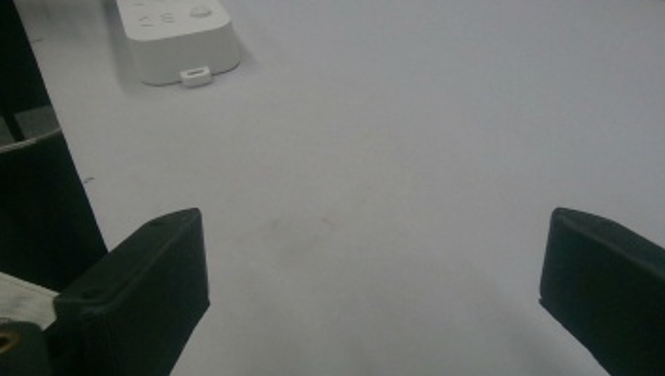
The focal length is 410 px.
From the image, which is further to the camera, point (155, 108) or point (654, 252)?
point (155, 108)

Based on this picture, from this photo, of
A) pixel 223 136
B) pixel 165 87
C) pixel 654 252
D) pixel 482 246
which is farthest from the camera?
pixel 165 87

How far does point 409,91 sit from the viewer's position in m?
0.273

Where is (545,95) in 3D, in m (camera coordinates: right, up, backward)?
(0.141, 0.061, -0.274)

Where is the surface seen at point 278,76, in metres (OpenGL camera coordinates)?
(-0.037, 0.077, -0.286)

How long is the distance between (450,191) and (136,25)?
22.6 centimetres

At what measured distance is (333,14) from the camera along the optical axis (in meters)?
0.369

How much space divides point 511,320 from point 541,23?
1.012 ft

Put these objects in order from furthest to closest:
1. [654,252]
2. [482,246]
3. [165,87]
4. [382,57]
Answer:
[382,57]
[165,87]
[482,246]
[654,252]

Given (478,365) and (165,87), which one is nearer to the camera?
(478,365)

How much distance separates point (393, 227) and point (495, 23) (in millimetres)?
264

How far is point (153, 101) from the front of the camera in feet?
0.856

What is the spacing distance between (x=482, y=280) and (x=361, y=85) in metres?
0.160

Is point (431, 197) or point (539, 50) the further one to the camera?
point (539, 50)

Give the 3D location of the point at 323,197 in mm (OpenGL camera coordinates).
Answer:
(-4, -5, -199)

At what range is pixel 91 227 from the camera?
197mm

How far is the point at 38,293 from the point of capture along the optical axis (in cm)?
14.8

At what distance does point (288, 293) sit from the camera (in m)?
0.159

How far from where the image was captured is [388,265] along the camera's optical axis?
170 mm

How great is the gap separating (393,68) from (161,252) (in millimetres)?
257

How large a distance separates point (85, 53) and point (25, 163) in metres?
0.114

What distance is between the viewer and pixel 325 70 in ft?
0.961

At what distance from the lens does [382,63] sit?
0.302 meters
